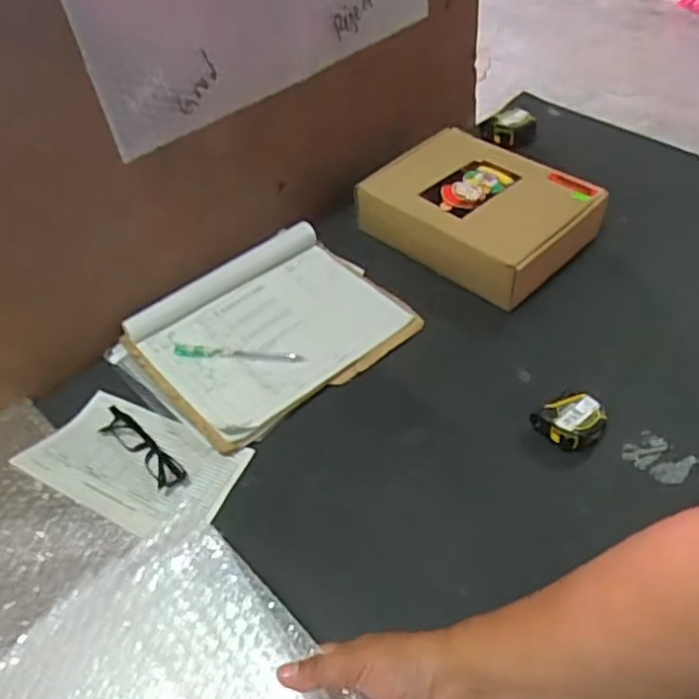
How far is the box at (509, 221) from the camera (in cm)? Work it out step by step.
Opposite edges: (385, 165), (572, 257)
True size ~ 28.3 cm
Size in the image = sqrt((572 - 385)**2 + (257 - 165)**2) = 208 px
Focal length ~ 680 px
Distance from the camera = focal length * true size / size in the image = 680 * 28.3 / 208 = 92.5 cm
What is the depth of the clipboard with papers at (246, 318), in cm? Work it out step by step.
Opposite edges: (162, 398), (359, 272)
True size ~ 28.7 cm
Size in the image = sqrt((359 - 162)**2 + (398 - 272)**2) = 234 px
Distance from the camera = focal length * true size / size in the image = 680 * 28.7 / 234 = 83.4 cm
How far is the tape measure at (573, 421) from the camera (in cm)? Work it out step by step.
Opposite edges: (529, 420), (607, 420)
True size ~ 8.2 cm
Size in the image = 607 - 529 = 78 px
Distance from the camera = focal length * true size / size in the image = 680 * 8.2 / 78 = 71.5 cm
